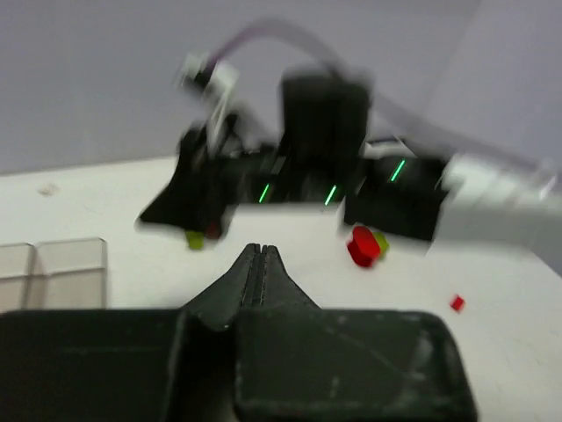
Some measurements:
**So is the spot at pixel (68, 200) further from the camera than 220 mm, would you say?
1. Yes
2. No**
1. Yes

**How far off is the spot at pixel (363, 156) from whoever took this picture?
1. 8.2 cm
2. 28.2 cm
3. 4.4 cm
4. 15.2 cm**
2. 28.2 cm

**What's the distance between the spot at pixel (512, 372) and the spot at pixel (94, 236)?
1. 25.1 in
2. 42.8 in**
1. 25.1 in

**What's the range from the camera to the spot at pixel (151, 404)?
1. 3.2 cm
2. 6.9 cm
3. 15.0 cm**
1. 3.2 cm

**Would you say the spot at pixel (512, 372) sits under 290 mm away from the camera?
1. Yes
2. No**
2. No

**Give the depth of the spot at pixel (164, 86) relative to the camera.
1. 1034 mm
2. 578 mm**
2. 578 mm

